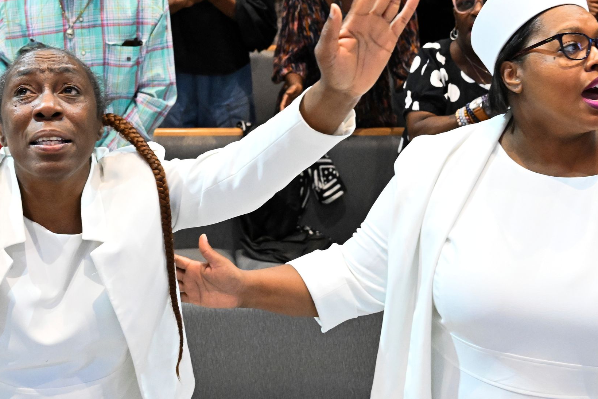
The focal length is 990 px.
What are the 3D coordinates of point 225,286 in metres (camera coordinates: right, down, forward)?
(-0.14, 0.16, 1.87)

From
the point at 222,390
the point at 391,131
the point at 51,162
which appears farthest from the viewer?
the point at 391,131

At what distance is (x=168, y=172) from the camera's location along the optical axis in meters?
1.79

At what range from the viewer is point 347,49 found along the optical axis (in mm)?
1633

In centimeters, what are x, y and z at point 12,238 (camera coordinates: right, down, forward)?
(-48, 6, 163)

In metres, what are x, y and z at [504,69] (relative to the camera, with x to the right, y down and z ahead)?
(0.38, -0.24, 1.85)

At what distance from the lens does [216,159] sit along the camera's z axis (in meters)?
1.77

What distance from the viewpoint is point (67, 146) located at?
164 centimetres

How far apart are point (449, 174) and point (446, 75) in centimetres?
134

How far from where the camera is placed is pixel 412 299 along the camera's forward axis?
72.9 inches

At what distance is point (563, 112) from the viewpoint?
1.75 m

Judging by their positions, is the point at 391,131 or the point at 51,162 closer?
the point at 51,162

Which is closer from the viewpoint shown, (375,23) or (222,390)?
(375,23)

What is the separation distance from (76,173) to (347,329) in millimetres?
1441

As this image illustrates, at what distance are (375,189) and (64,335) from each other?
2.31 metres

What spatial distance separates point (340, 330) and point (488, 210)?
4.05 feet

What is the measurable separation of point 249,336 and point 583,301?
4.57 ft

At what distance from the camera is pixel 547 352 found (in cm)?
174

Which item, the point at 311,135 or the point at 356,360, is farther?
the point at 356,360

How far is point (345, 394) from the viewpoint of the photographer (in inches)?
119

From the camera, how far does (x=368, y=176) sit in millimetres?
3781

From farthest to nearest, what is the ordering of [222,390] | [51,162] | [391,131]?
[391,131] > [222,390] > [51,162]

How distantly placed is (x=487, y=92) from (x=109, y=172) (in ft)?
5.30
